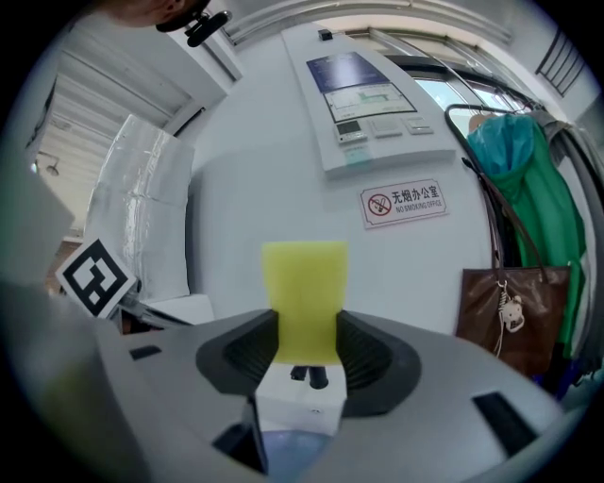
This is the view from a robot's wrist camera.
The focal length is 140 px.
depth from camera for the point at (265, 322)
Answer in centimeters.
8.7 centimeters.

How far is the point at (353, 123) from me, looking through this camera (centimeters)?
35.3 centimeters.

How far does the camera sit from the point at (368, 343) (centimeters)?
6.5 centimeters.

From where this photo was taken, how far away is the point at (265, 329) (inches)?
3.4 inches.

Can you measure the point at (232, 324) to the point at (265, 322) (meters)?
0.022 meters.

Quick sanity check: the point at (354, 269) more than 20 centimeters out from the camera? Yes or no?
Yes.

